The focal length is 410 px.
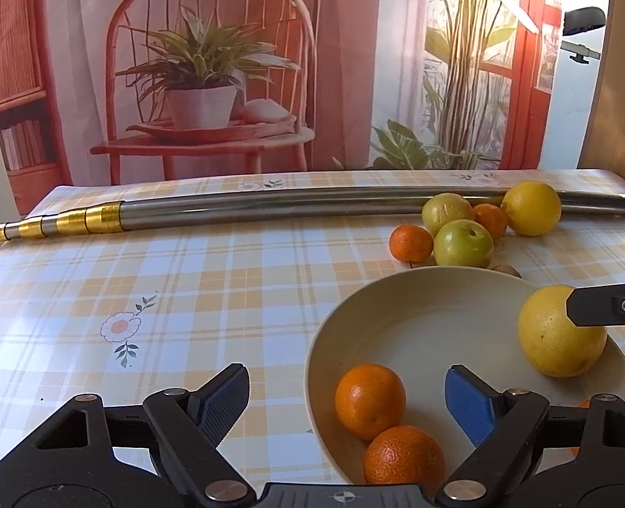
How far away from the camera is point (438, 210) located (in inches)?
12.89

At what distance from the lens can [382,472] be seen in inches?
5.71

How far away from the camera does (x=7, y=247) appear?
0.357 m

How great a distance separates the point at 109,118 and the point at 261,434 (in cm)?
75.0

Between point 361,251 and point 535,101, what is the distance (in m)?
0.644

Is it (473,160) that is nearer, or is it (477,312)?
(477,312)

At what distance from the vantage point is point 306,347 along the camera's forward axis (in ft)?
0.820

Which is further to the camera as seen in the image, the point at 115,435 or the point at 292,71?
the point at 292,71

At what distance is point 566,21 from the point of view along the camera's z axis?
0.702m

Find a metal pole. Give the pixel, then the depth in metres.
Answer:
(299, 210), 0.379 metres

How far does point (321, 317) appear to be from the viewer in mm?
274

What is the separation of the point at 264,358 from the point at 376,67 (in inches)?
25.04

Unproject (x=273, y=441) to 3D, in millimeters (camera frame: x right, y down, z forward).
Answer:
(-21, 96, 193)

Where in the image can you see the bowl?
(407, 310)

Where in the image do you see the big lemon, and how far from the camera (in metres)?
(561, 334), 0.189 metres

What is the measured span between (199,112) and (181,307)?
56.2cm

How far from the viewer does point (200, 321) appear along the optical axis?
27.0 cm

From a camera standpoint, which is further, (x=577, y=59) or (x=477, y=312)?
(x=577, y=59)

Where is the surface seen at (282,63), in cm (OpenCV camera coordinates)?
(-6.0, -35.2, 69.2)

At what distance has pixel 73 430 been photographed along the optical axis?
0.252 ft
